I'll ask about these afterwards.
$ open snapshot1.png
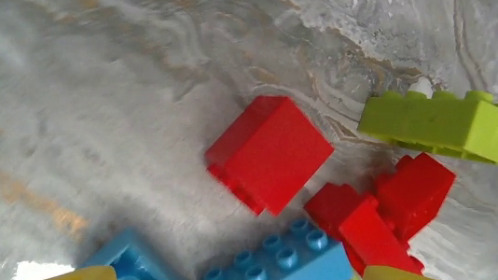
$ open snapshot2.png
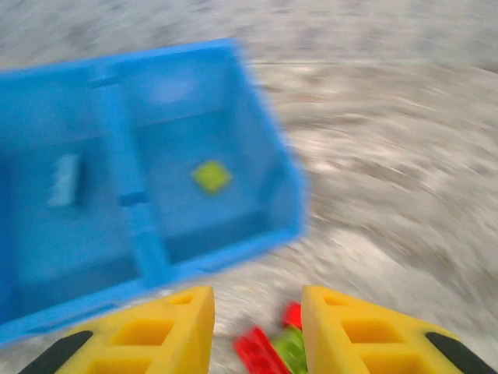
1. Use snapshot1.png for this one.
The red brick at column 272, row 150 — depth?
14.4 cm.
